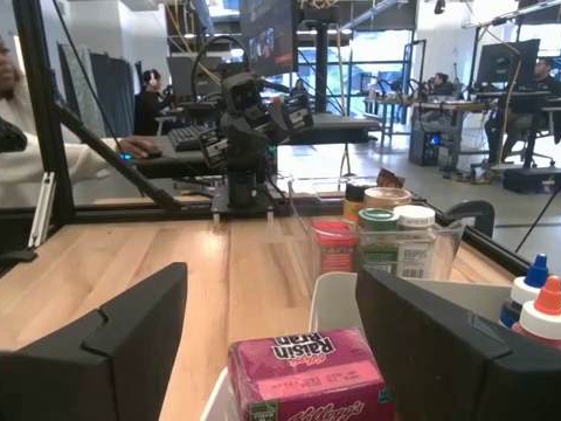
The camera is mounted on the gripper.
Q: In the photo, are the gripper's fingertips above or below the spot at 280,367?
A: above
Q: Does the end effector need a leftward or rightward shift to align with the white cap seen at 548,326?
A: right
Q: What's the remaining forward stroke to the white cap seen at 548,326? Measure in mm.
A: 112 millimeters
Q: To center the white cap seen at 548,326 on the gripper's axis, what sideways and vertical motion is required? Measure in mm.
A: right: 192 millimeters; down: 103 millimeters
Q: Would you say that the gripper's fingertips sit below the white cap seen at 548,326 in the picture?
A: no
